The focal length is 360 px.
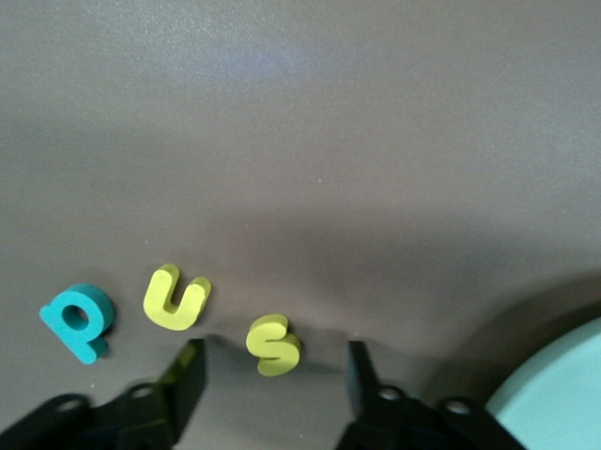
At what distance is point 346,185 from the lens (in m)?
0.144

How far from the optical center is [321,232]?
14.9 centimetres

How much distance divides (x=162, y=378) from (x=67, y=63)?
123mm

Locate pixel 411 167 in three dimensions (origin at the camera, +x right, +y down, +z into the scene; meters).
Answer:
(0.043, -0.023, 0.142)

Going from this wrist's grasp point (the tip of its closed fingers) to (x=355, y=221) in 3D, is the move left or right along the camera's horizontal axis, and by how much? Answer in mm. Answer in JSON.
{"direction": "right", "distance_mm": 32}

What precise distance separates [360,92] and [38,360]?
185 mm

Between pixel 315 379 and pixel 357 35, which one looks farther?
pixel 315 379

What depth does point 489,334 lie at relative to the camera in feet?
0.509

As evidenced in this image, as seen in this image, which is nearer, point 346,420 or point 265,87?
point 265,87

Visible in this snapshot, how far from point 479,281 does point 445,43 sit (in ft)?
0.310

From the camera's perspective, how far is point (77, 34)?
0.444ft

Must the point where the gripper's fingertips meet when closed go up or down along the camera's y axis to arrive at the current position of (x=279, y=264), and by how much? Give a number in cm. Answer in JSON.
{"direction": "up", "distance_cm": 4.4}

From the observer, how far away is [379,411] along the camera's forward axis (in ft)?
0.343

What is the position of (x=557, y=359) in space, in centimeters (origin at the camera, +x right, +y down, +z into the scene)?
(10.2, 5.4, 14.5)

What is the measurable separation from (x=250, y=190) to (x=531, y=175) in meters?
0.111

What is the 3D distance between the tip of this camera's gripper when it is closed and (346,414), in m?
0.041

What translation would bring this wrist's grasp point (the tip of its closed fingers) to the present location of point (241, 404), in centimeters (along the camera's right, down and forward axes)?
(-1.7, 2.3, 0.3)

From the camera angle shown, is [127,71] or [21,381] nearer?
[127,71]

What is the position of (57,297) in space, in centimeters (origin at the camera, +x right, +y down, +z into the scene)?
(-10.1, 3.0, 14.9)

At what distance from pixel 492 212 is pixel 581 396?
0.291ft

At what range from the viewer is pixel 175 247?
0.498 feet

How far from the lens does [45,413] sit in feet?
0.330

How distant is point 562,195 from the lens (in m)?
0.142

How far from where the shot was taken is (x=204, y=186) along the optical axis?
14.6cm

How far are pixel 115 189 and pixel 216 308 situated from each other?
0.065 meters
